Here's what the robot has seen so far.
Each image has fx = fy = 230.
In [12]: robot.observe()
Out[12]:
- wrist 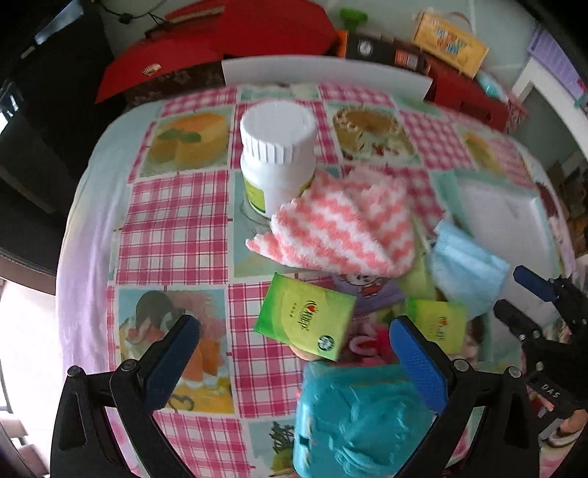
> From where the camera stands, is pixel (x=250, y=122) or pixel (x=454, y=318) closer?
I'd say pixel (x=250, y=122).
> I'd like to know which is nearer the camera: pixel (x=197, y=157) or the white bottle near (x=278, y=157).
The white bottle near (x=278, y=157), by the look of it.
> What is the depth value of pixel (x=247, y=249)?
Close to 20.4cm.
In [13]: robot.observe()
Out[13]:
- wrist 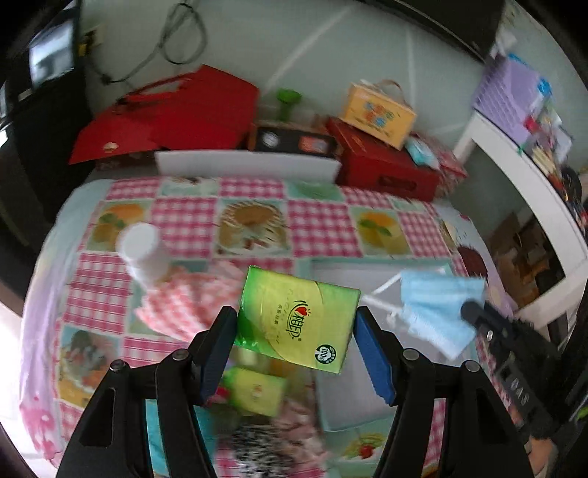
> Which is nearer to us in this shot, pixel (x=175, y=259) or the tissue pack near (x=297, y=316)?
The tissue pack near (x=297, y=316) is closer to the camera.
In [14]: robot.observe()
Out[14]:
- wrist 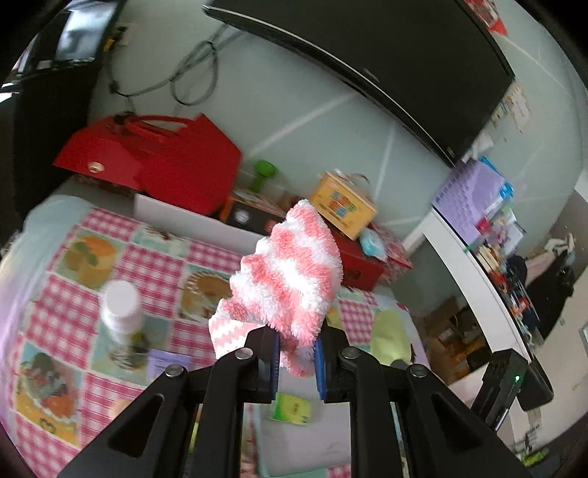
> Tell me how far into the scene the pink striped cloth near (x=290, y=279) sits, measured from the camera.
Roughly 10.0cm.
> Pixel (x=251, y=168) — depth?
Maybe 71.2cm.
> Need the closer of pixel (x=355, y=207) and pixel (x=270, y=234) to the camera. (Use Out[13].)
Closer: pixel (x=270, y=234)
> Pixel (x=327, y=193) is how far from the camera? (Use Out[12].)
I'd say 18.3cm.
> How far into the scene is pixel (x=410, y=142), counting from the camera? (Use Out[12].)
Pixel (x=410, y=142) sits about 25.7cm away.
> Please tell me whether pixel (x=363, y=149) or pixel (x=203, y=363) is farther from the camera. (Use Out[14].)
Pixel (x=363, y=149) is further away.
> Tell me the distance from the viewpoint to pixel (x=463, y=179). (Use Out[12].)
22.7cm or so.
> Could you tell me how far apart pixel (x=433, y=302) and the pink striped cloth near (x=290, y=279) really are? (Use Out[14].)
Approximately 187.9cm.
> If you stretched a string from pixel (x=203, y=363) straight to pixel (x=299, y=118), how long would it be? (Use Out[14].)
68.5cm
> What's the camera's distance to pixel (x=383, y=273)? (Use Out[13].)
That's 35.4cm.
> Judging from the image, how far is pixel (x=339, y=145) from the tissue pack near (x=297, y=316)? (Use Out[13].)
That's roughly 45.8cm.
